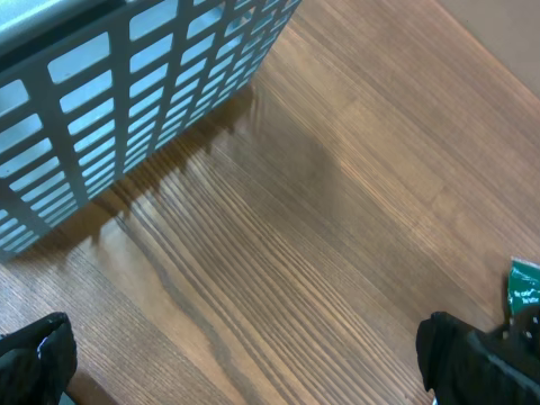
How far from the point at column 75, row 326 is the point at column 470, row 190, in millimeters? ~494 mm
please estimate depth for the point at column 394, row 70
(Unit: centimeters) ~52.8 cm
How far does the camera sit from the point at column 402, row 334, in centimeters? ~40.1 cm
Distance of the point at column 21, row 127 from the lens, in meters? ~0.144 m
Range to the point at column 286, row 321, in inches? ~14.4 in
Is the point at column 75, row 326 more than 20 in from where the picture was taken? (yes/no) No
